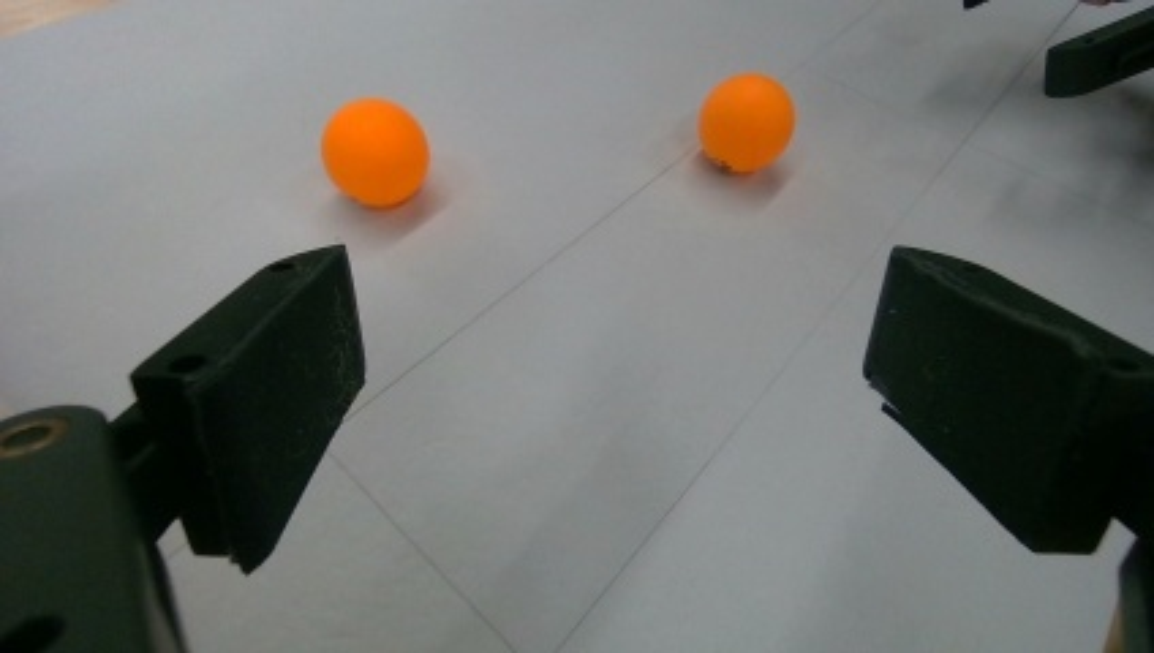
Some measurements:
- I need the width of the orange ball at <374, 145>. (in inches) Return JSON.
- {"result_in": 1.6}
- What's the range from the camera to the orange ball at <374, 145> (inches)? Return JSON.
- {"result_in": 8.5}
